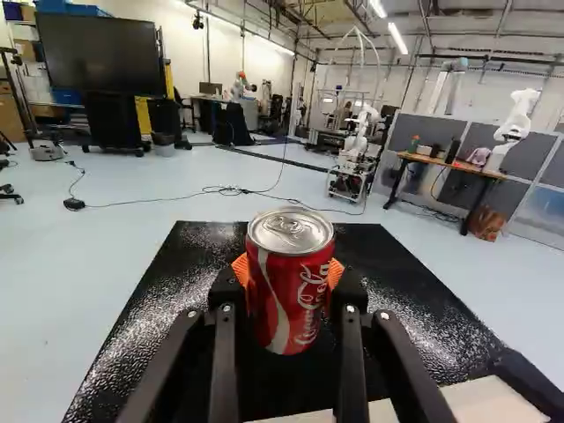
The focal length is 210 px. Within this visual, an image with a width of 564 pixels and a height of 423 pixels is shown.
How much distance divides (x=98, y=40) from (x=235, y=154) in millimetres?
2474

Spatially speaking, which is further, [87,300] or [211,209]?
[211,209]

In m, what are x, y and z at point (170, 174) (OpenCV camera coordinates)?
(-1.632, -0.632, 2.915)

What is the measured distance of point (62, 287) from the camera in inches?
44.39

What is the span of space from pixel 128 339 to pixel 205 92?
716.0 cm

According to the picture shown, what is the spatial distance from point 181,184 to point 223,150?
91.80 inches

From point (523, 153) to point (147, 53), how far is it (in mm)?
4786

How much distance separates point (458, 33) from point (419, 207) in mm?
6381

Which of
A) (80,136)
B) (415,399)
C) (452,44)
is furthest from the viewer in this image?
(452,44)

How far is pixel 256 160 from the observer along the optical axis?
13.823 ft

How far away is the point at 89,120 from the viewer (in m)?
3.186

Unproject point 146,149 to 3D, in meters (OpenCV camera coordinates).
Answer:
(-2.544, -1.279, 3.773)

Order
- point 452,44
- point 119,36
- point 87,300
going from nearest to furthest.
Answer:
point 87,300 < point 119,36 < point 452,44

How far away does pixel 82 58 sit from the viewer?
2711mm

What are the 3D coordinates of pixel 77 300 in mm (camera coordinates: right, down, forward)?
(-1093, 414, 1073)

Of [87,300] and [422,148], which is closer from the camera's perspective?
[87,300]

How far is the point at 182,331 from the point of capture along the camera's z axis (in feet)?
0.362

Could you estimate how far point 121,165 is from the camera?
3.065m

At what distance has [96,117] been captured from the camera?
10.456 ft

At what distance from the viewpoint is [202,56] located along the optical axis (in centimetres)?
564.7

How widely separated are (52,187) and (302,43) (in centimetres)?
787.6

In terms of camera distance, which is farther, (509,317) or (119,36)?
(119,36)

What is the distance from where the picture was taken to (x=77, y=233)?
1.572 m
